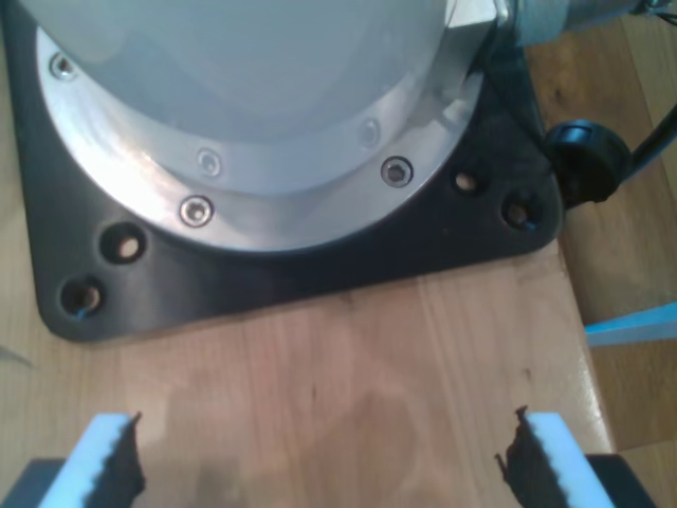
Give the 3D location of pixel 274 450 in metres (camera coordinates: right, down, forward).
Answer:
(-0.018, 0.052, 0.175)

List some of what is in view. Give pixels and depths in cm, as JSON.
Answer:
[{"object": "wooden bench", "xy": [339, 361], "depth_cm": 17.9}, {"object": "black base plate", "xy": [318, 266], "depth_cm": 16.8}]

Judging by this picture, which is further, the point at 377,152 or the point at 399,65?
the point at 377,152

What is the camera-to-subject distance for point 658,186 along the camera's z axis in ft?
3.49

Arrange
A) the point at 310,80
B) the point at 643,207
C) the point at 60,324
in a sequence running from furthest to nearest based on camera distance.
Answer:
the point at 643,207, the point at 60,324, the point at 310,80

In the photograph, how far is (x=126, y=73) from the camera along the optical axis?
0.09 metres

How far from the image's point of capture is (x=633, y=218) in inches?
41.52

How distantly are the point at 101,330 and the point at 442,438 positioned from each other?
3.80 inches

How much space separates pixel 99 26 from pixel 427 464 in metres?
0.14

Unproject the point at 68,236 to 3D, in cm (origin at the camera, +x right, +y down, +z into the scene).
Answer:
(-7.4, -0.6, 17.7)

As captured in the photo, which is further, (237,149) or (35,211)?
(35,211)

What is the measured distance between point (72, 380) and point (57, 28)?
118 millimetres

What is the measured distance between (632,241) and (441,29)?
1061 mm

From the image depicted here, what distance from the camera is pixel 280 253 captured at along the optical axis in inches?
6.50

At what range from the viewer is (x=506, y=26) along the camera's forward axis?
0.14 metres

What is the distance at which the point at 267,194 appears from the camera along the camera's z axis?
137mm

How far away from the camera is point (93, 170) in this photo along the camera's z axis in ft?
0.54

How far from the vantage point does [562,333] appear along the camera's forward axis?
0.596 feet
